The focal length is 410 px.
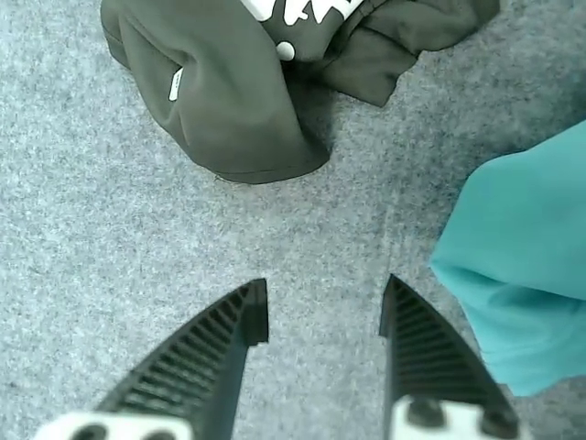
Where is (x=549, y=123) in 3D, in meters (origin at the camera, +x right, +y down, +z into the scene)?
(0.129, -0.048, 0.207)

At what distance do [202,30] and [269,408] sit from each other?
20.4 centimetres

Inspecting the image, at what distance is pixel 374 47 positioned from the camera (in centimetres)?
21.1

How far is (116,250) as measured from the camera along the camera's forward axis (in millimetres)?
258

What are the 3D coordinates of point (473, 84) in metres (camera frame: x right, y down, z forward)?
(0.094, -0.069, 0.213)

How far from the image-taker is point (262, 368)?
24.3 cm

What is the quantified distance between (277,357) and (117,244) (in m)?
0.120

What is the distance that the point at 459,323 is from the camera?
0.722ft

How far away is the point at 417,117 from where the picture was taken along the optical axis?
21.9 cm

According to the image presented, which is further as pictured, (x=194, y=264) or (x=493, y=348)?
(x=194, y=264)

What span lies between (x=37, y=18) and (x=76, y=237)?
142 mm

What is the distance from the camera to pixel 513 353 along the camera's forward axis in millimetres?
178

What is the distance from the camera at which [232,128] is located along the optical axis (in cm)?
18.8

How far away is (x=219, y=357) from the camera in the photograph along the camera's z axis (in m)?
0.096

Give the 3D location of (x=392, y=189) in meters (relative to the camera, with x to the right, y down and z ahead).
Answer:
(0.055, -0.016, 0.223)

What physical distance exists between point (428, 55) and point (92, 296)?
0.796ft

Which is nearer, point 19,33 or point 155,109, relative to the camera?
point 155,109

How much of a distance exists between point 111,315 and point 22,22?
0.197 m

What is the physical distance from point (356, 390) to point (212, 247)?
116mm

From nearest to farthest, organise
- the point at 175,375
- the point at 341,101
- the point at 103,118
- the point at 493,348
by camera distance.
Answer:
the point at 175,375 → the point at 493,348 → the point at 341,101 → the point at 103,118

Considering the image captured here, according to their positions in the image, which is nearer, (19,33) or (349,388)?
(349,388)

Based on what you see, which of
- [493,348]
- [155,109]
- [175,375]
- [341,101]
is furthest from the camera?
[341,101]

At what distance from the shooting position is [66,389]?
0.267 metres
